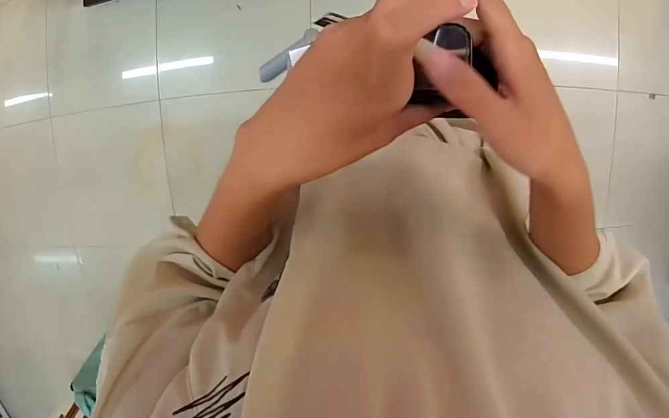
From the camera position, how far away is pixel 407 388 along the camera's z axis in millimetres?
206

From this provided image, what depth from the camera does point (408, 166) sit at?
17.12 inches

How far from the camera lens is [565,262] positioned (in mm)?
308

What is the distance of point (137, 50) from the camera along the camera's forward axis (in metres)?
1.44

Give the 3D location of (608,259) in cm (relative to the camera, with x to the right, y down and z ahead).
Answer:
(26.1, 5.1, 33.5)

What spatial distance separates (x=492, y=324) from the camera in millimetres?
257

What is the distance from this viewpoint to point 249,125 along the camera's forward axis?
251 millimetres

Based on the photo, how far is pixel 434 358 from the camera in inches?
8.94

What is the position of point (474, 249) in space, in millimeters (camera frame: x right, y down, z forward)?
(120, 36, 344)

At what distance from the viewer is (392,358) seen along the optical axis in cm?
22.6

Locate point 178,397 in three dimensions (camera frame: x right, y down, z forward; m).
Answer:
(-0.094, 0.108, 0.213)

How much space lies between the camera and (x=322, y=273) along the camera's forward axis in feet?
0.98
